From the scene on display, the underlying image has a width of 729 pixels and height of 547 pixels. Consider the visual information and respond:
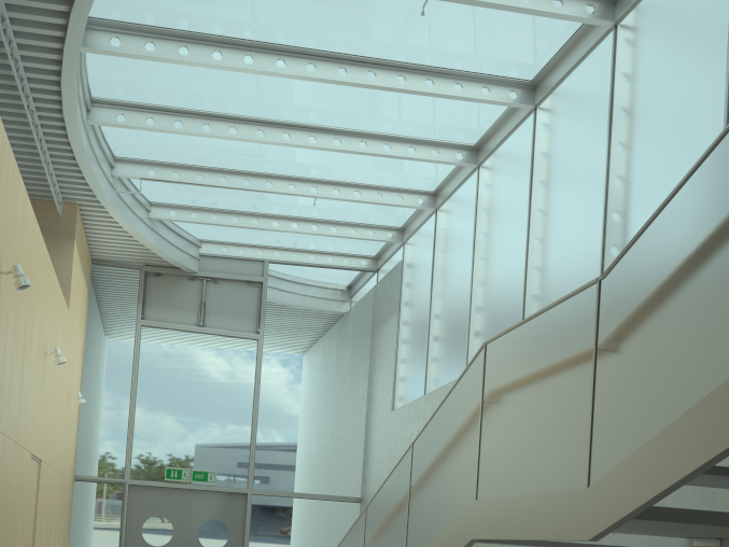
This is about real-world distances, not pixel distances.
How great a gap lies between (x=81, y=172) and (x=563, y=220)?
5.90 metres

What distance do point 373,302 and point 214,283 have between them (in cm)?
272

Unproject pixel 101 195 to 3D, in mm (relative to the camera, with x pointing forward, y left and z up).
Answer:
(12181, 3259, 895)

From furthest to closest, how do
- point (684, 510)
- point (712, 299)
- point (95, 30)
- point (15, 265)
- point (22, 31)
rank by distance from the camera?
point (95, 30) → point (22, 31) → point (15, 265) → point (684, 510) → point (712, 299)

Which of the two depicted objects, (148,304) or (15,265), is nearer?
(15,265)

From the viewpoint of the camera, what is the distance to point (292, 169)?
41.7ft

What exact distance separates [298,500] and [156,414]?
2.73 meters

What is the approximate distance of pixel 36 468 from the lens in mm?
9888

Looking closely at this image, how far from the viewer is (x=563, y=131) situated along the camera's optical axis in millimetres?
9341

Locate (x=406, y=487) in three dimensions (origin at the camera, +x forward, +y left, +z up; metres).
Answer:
(7.16, -0.33, -1.68)

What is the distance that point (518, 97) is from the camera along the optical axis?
33.4ft

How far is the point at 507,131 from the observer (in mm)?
10865

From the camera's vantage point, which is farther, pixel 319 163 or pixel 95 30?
pixel 319 163

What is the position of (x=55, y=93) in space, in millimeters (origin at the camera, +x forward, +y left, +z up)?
(9588, 2928, 1624)

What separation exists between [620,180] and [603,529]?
15.0 ft

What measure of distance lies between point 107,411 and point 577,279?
30.1 feet

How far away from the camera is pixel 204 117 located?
11.1m

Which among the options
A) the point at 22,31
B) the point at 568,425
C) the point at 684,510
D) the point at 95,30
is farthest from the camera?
the point at 95,30

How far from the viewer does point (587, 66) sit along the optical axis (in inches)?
356

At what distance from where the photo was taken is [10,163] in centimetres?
738

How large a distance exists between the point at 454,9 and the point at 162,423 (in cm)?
879

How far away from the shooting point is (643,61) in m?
7.94

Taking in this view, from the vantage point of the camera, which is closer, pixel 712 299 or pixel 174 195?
pixel 712 299
